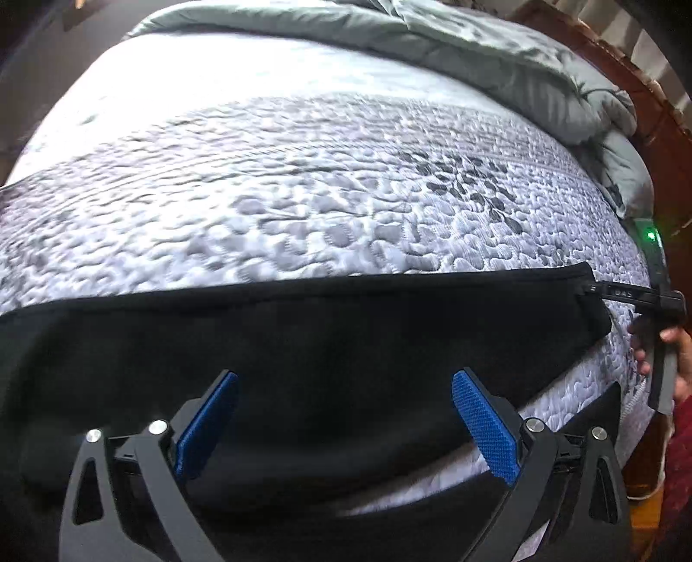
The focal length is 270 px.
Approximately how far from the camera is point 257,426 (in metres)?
0.144

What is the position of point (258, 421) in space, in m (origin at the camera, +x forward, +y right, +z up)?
(0.146, -0.054, -0.079)

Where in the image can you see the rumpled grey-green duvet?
(476, 56)

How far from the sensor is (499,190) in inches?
11.56

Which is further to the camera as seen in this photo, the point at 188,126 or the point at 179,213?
the point at 188,126

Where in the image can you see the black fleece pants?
(303,337)

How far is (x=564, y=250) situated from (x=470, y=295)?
0.229 meters

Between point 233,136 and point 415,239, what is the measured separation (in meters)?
0.244

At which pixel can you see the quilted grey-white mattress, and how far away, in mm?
[303,208], 222 mm

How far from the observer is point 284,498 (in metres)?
0.128

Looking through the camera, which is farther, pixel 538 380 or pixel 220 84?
pixel 220 84

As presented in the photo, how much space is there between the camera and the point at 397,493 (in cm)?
14.7

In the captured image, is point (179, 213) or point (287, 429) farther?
point (179, 213)

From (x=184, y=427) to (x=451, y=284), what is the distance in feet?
0.664

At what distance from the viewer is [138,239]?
183mm

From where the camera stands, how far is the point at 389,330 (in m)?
0.182

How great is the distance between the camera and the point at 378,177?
0.845 feet

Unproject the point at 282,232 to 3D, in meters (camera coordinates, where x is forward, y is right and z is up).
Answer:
(0.209, -0.051, 0.050)

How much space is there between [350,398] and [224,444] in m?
0.088

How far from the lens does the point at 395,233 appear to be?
0.747ft
